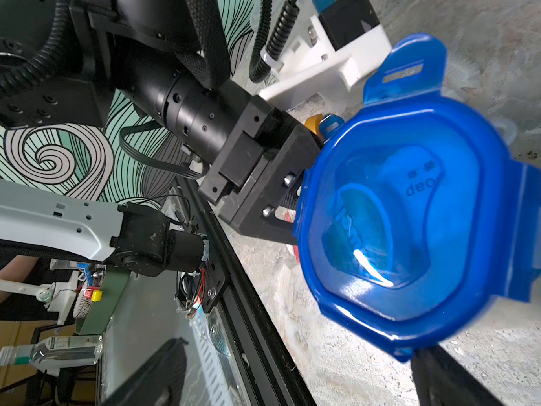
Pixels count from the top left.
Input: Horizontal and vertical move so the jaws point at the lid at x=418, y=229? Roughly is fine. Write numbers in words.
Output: Four centimetres right; four centimetres up.
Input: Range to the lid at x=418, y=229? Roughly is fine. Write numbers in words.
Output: Nine centimetres.
